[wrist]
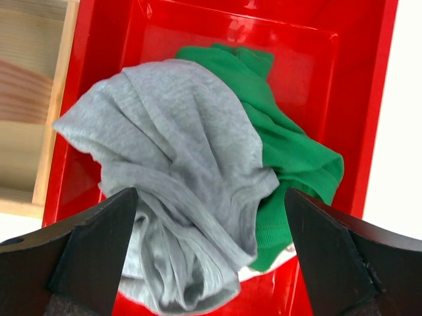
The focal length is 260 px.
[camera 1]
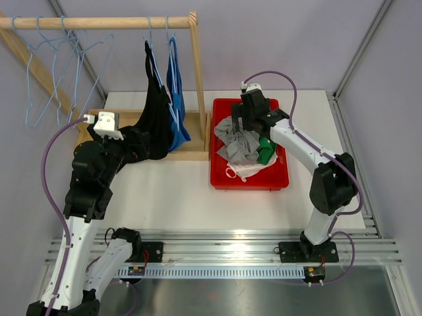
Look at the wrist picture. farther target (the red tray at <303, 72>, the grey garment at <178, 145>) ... the red tray
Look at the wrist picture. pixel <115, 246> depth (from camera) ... 0.117 m
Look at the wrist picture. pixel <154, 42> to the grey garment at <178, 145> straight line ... 0.189 m
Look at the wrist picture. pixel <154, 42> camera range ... 0.304 m
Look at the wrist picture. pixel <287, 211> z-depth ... 0.148 m
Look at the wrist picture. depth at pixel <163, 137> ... 0.177 m
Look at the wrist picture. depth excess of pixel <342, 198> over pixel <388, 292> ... 0.195 m
